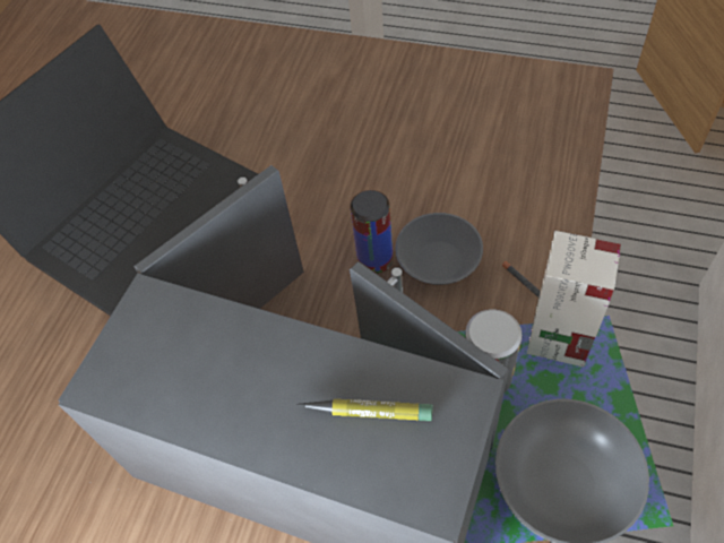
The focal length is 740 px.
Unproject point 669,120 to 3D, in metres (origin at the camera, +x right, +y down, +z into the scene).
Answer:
(0.841, -0.414, 2.017)

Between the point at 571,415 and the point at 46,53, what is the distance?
3.771 feet

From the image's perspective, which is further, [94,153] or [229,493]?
[94,153]

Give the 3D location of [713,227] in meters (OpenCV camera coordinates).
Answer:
(0.866, -0.107, 1.812)

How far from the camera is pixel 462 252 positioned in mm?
1084

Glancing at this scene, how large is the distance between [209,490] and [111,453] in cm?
12.5

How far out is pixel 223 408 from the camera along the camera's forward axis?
733mm

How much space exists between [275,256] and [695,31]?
135.4cm

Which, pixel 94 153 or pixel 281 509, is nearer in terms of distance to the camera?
pixel 281 509

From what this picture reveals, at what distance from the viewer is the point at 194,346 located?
77.4cm

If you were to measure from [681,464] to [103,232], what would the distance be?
3.918 feet

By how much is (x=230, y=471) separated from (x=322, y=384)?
0.400 ft

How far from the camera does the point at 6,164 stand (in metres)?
1.080

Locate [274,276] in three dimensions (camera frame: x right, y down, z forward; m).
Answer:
(-0.122, 0.007, 1.036)

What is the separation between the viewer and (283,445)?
708mm

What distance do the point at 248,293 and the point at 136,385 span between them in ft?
0.926

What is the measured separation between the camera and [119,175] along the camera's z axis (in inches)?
47.57

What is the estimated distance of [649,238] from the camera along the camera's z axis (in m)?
1.809

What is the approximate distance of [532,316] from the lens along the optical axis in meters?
1.024

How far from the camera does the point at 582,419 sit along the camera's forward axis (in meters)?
0.907
